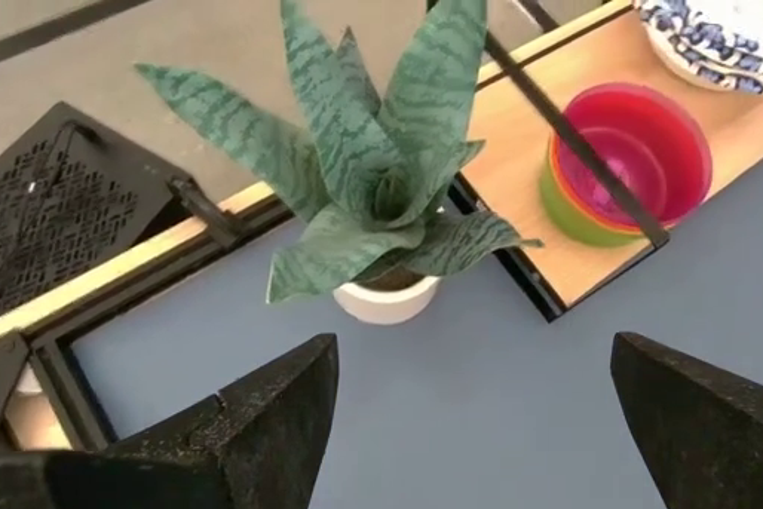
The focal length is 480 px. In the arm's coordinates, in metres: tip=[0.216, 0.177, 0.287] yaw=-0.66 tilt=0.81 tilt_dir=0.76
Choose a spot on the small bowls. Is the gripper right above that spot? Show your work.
Small bowls: pixel (622, 155)
Going straight down, the gripper lands at: (391, 462)
Error right in the picture ≈ 0.176 m
Error up in the picture ≈ 0.232 m
Picture right, in the arm's axes = (cos(yaw), sin(yaw)) = (cos(-0.66), sin(-0.66)) = (0.790, -0.613)
Picture up, in the arm's axes = (-sin(yaw), cos(yaw)) = (0.613, 0.790)
Move = error right × picture right + error up × picture up = 0.176 × (0.790, -0.613) + 0.232 × (0.613, 0.790) = (0.281, 0.075) m
Target = tip + move = (0.216, 0.177) + (0.281, 0.075) = (0.497, 0.252) m
Distance to move = √(0.281² + 0.075²) = 0.291 m
Lined up (within 0.02 m)? 0.291 ≥ 0.02, so no
